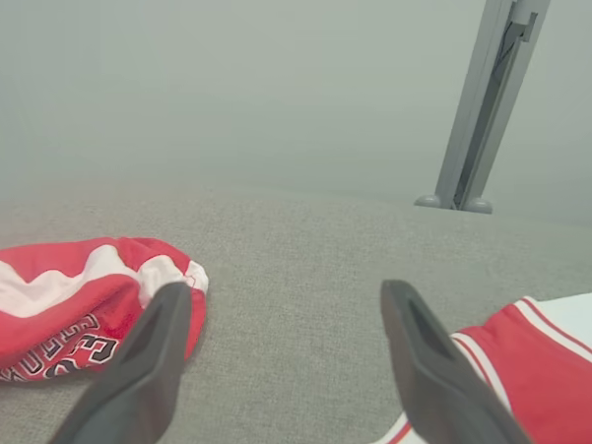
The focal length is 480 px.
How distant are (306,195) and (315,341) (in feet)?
0.702

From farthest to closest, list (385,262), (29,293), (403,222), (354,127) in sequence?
1. (354,127)
2. (403,222)
3. (385,262)
4. (29,293)

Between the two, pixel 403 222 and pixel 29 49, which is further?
pixel 29 49

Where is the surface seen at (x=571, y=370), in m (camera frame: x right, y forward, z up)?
(0.154, 0.264, -0.083)

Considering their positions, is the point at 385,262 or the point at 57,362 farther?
the point at 385,262

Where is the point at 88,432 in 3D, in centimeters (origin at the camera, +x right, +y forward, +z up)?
(-3.0, 6.7, -3.0)

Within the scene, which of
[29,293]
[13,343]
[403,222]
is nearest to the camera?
[13,343]

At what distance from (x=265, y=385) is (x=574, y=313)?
208 mm

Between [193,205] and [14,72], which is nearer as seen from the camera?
[193,205]

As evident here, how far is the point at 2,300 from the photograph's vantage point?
28.1cm

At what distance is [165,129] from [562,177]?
1.935 ft

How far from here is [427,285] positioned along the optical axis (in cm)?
33.5

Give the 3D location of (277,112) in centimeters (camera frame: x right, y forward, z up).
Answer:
(-2.7, 71.0, 15.7)

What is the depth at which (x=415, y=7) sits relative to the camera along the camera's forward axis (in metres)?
0.615

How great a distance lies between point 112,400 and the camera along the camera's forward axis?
7.4 centimetres

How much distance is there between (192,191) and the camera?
1.529 feet

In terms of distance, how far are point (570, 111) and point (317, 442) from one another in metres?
0.614

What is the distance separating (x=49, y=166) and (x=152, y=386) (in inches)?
33.32

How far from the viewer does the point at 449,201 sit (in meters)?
0.750

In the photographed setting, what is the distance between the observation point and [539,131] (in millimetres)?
678

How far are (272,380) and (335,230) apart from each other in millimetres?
173

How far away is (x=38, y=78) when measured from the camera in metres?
0.741

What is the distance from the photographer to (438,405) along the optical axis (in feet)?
0.250
